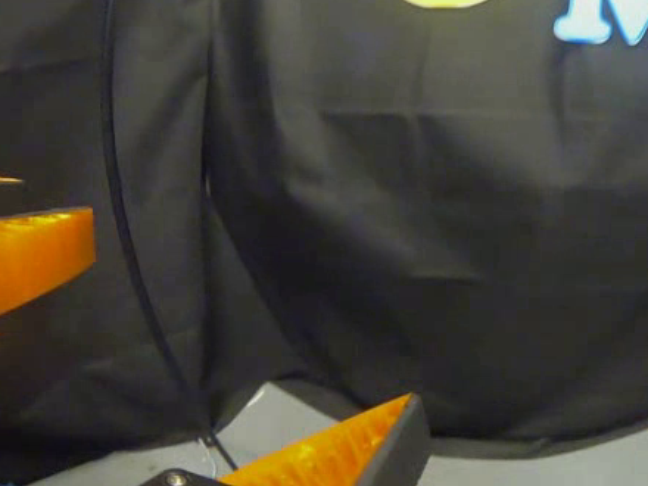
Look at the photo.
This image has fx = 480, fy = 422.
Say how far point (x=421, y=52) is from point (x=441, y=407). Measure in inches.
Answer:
It's about 34.8 inches.
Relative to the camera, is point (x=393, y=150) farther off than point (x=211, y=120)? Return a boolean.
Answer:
False
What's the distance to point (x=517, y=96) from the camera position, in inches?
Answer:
Around 31.1 inches.
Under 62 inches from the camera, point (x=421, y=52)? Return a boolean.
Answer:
True
